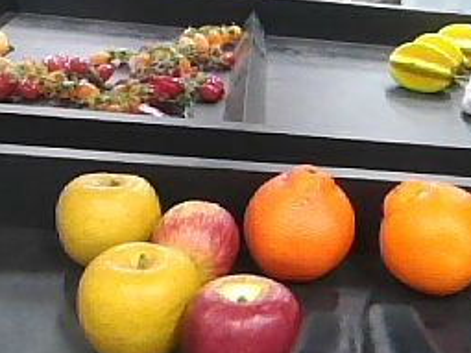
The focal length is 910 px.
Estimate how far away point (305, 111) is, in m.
1.19
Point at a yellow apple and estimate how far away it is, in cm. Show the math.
Pixel: (108, 209)
Endpoints: (57, 230), (154, 191)
Apparent size = √((154 − 57)² + (230 − 191)²) = 105 px
Actual size ≈ 7.8 cm
Distance = focal length × actual size / apparent size = 910 × 7.8 / 105 = 67.6 cm
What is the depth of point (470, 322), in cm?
72.6
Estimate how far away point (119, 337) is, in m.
0.59
